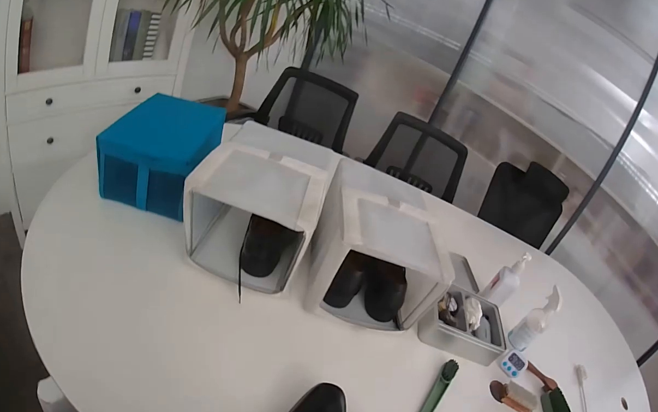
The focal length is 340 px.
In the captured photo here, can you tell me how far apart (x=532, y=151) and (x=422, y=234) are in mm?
1803

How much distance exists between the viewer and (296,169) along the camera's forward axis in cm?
64.4

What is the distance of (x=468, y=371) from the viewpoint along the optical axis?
0.63 m

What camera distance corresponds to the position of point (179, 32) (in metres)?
1.20

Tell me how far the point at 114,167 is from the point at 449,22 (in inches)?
89.21

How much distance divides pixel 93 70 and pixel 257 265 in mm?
1089

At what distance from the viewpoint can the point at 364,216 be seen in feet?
1.96

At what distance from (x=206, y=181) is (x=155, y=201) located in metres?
0.22

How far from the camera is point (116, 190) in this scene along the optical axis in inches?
24.59

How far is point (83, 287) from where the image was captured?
1.538ft

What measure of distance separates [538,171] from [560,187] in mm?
155

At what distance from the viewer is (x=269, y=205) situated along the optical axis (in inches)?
21.14

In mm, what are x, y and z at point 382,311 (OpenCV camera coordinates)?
(115, 220, 679)

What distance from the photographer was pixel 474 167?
192.6 centimetres

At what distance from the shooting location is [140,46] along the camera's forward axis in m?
1.17

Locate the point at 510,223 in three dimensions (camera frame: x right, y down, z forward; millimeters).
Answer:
(841, 61, 1386)

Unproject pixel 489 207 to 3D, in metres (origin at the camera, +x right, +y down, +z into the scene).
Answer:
(0.730, -0.010, 1.398)

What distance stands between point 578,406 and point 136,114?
1.43 m
